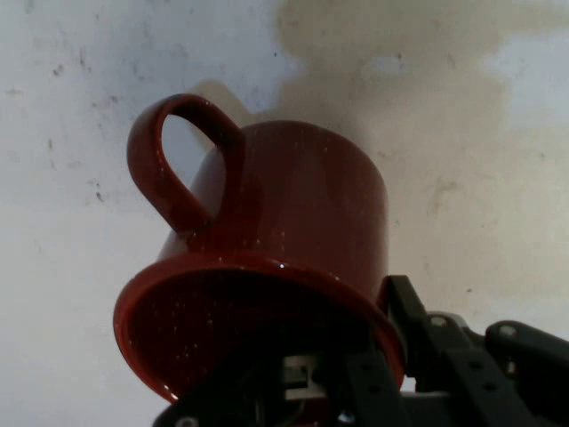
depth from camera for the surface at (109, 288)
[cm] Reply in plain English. The distance from the camera to the surface at (109, 288) is 34.5 cm.
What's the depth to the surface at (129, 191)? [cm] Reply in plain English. The surface at (129, 191) lies at roughly 30.9 cm from the camera.
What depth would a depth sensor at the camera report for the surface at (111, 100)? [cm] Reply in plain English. The surface at (111, 100) appears at a camera distance of 28.6 cm.
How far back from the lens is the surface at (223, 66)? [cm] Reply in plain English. Seen from the camera, the surface at (223, 66) lies at a depth of 26.5 cm.
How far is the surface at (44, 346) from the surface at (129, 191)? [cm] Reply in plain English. The distance from the surface at (44, 346) to the surface at (129, 191) is 15.1 cm.
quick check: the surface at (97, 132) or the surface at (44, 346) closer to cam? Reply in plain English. Checking the surface at (97, 132) against the surface at (44, 346), the one with less depth is the surface at (97, 132).
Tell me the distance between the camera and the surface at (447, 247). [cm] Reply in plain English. The z-distance from the camera to the surface at (447, 247) is 28.4 cm.
